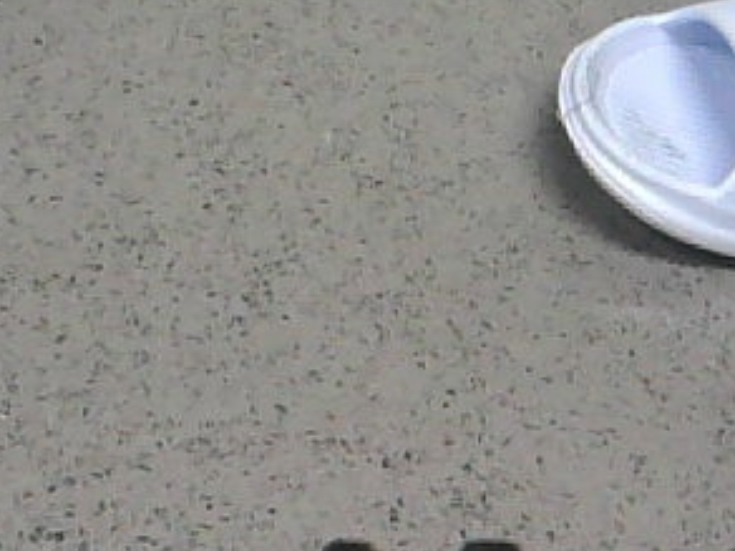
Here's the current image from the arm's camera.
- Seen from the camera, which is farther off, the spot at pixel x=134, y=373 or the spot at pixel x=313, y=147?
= spot at pixel x=313, y=147
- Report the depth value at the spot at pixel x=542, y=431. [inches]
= 12.0
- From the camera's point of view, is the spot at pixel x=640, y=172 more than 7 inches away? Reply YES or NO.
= YES.
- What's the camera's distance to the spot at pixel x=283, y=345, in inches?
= 12.3
